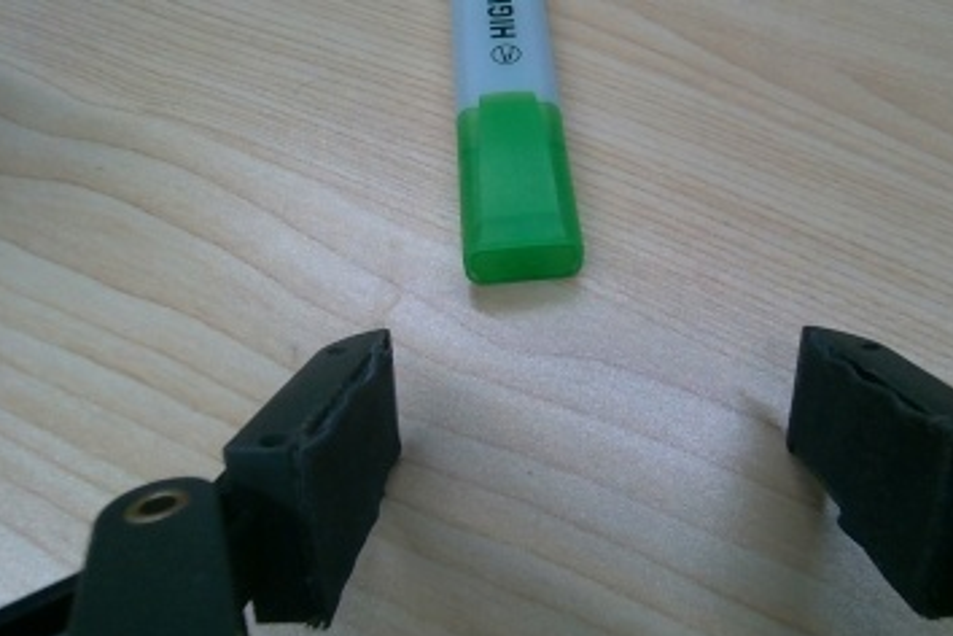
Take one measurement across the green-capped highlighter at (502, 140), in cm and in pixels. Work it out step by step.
True size ~ 2.3 cm
Opposite edges: (459, 143), (563, 136)
Apparent size = sqrt((563 - 459)**2 + (143 - 136)**2) = 104 px
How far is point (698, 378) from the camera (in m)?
0.12
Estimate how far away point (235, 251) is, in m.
0.13
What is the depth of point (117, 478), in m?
0.11
